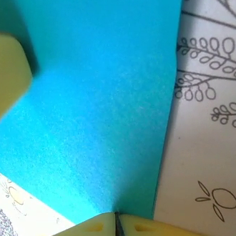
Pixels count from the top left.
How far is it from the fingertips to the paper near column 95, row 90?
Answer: Looks like 1.9 inches.
